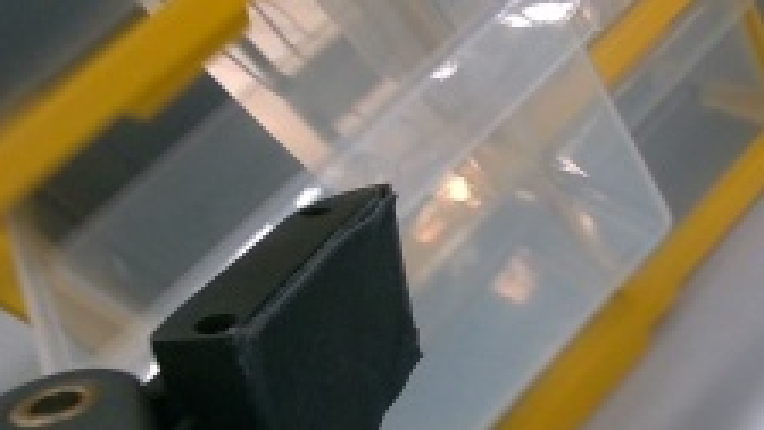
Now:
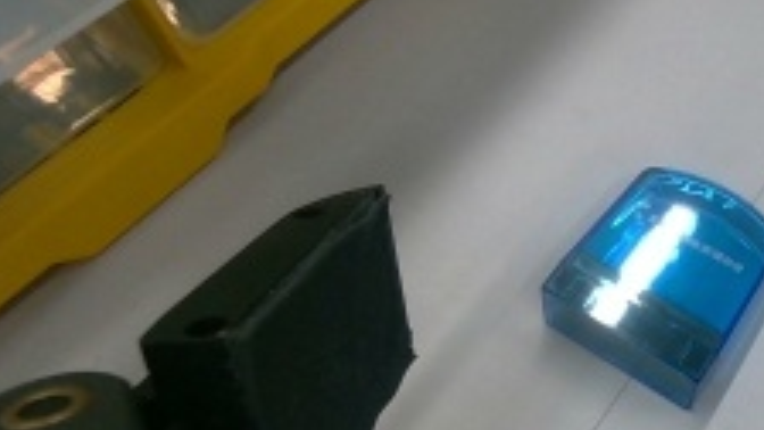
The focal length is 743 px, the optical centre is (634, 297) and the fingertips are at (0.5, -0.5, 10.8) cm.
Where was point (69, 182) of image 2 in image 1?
[564, 382]
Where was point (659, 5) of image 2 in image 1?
out of view
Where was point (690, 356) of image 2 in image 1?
out of view
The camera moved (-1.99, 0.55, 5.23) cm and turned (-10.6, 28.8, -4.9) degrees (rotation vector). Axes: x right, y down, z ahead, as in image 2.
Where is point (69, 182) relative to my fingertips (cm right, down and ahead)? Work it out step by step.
In image 1: (564, 382)
Lens distortion: too large to triangulate
Depth by eye ≈ 20.4 cm
Right of the camera ≈ -15.7 cm
Down from the camera ≈ -3.2 cm
Offset = (right, down, depth) − fingertips = (-15.7, -3.2, 20.4) − (0.5, -0.5, 10.8) = (-16.2, -2.7, 9.6) cm
Would closing now pinch that exact spot? no
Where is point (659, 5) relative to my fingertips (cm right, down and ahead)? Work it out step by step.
In image 1: out of view, so can't triangulate
Depth by eye ≈ 28.1 cm
Right of the camera = (x − centre x) × depth / focal length = (659 − 634) × 28.1 / 743 = 0.9 cm
Down from the camera = (y − centre y) × depth / focal length = (5 − 297) × 28.1 / 743 = -11.0 cm
Offset = (right, down, depth) − fingertips = (0.9, -11.0, 28.1) − (0.5, -0.5, 10.8) = (0.4, -10.5, 17.3) cm
Would closing now pinch that exact spot? no
